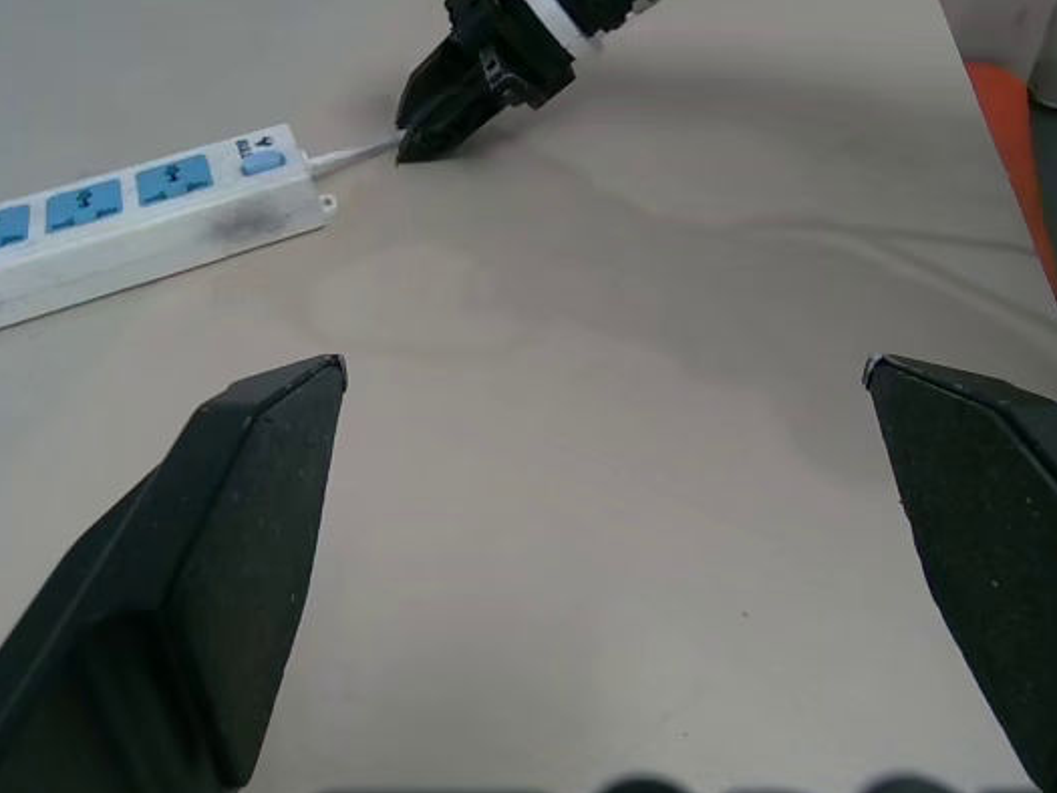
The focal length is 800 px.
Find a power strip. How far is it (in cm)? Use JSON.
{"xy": [1, 264], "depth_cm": 34.4}
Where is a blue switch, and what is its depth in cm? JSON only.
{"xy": [266, 160], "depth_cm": 38.4}
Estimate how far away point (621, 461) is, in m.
0.28
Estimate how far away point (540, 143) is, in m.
0.44
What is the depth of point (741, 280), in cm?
34.3
